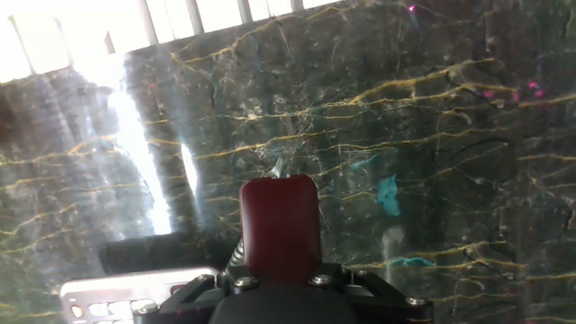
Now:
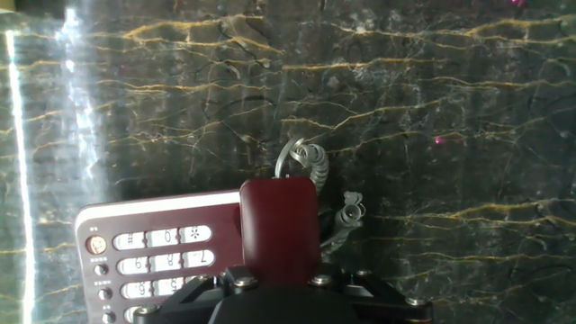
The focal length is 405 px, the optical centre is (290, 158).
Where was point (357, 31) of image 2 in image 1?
[249, 117]
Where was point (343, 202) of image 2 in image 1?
hidden
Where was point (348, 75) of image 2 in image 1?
[252, 155]
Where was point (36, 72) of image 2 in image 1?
[19, 188]
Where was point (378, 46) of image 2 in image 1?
[271, 127]
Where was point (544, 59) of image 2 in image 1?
[438, 113]
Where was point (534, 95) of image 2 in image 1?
[436, 148]
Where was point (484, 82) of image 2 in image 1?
[380, 143]
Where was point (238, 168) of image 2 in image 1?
[181, 242]
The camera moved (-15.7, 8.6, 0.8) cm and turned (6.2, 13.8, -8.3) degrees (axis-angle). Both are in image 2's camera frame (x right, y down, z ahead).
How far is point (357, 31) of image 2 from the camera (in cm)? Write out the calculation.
Same point in image 1: (249, 117)
Lens distortion: small
With the camera's turn undone = (249, 117) rotated by (-6.2, -13.8, 8.3) degrees = (150, 147)
Shift in x = 150 - 357 = -207 px
Pixels from centre = 150 - 290 = -140 px
Depth = (focal length × move right - pixels from centre × move ahead) / shift = (405 × (-15.7) - (-140) × 0.8) / (-207) = (-6358.5 - (-112)) / (-207) = -6246.5 / (-207) = 30.2 cm
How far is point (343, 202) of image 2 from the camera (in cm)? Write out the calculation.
Same point in image 1: hidden, so can't triangulate
Estimated depth ≈ 33.1 cm
